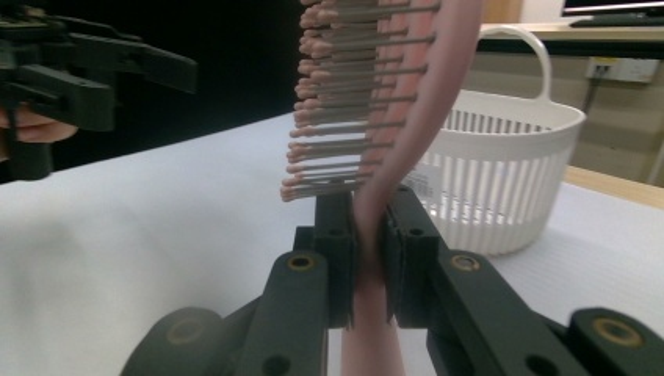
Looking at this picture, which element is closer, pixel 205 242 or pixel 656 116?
pixel 205 242

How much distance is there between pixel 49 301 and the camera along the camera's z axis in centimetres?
24.7

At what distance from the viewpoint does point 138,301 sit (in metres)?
0.242

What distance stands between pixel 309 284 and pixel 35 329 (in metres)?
0.262

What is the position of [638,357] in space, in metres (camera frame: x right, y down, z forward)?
(0.044, 0.024, 0.048)

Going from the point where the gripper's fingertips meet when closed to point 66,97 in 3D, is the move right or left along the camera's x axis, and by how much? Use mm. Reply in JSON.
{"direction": "left", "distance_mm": 136}

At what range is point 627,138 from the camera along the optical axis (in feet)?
3.811

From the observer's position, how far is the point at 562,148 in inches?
8.82

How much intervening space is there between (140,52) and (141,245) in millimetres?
164

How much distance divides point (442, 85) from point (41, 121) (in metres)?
0.276

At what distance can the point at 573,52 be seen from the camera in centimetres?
114.3

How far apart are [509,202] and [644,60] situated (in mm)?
1241

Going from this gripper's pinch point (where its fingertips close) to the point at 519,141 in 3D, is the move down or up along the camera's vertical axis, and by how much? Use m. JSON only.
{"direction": "up", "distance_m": 0.035}

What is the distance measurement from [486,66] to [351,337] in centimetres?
157.6

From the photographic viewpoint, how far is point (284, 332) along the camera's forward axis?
0.169ft

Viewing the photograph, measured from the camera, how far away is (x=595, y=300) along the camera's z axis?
21.7 centimetres

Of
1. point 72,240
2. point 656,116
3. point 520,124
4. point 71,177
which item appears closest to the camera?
point 520,124

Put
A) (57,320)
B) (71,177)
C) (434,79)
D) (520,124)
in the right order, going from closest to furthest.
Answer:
(434,79)
(57,320)
(520,124)
(71,177)

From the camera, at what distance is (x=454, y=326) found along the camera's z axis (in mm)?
60

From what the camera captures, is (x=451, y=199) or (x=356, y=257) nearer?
(x=356, y=257)

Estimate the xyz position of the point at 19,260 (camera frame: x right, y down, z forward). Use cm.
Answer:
(-27.1, 6.4, 29.4)

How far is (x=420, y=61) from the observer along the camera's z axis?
68 mm

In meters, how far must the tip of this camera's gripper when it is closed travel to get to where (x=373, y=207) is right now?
0.031

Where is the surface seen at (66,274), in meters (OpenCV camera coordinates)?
(-0.214, 0.071, 0.272)

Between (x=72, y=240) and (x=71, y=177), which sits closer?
(x=72, y=240)

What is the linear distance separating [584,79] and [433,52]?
4.776 feet

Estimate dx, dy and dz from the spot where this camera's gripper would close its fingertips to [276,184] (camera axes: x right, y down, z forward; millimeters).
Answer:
(-72, -10, 283)
